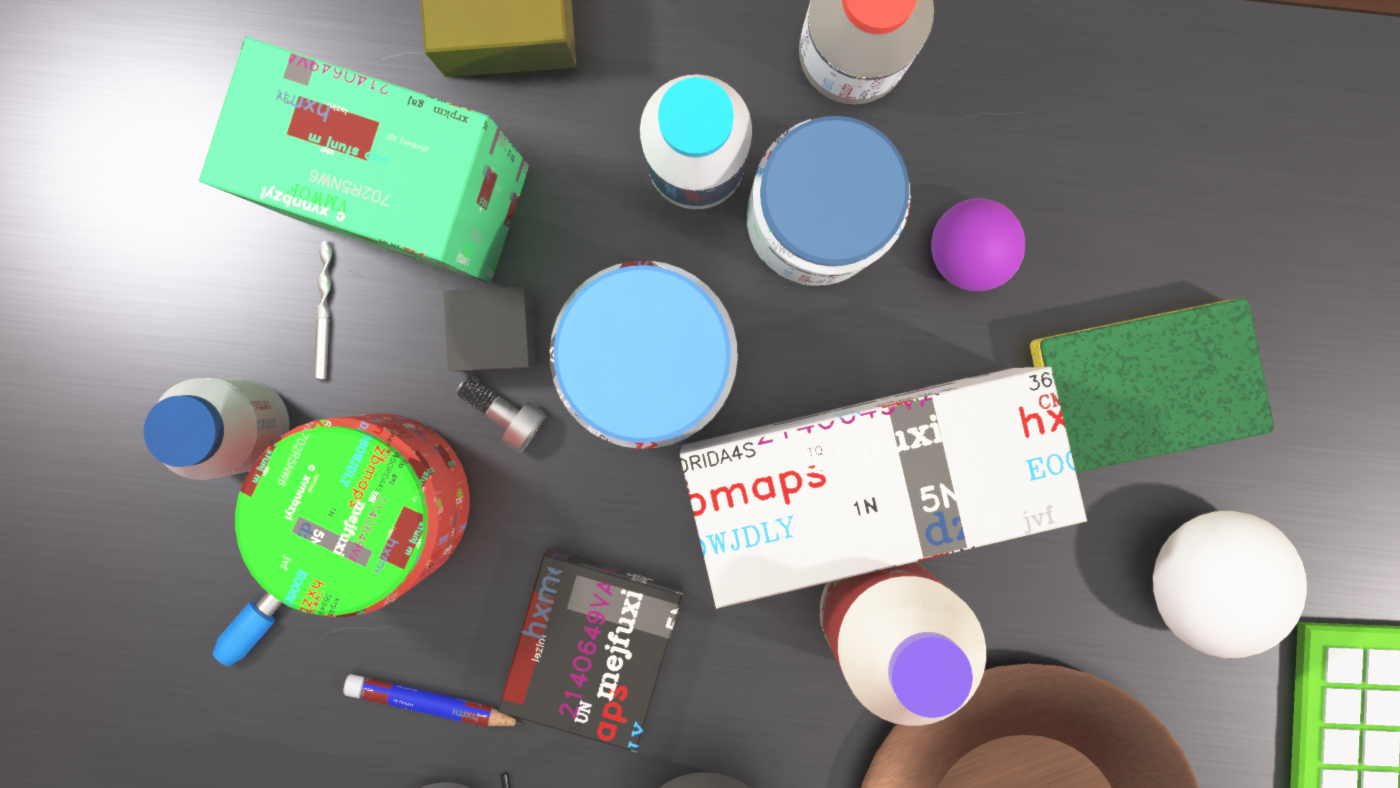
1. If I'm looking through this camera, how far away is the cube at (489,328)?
About 756 millimetres from the camera.
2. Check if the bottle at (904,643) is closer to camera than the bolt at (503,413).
yes
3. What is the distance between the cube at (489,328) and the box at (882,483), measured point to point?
The distance is about 194 millimetres.
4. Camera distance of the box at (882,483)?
Approximately 696 millimetres.
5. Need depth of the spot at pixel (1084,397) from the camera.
The camera is 763 millimetres from the spot at pixel (1084,397).
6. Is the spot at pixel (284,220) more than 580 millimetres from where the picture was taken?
yes
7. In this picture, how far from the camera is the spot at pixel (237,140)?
Its depth is about 639 millimetres.
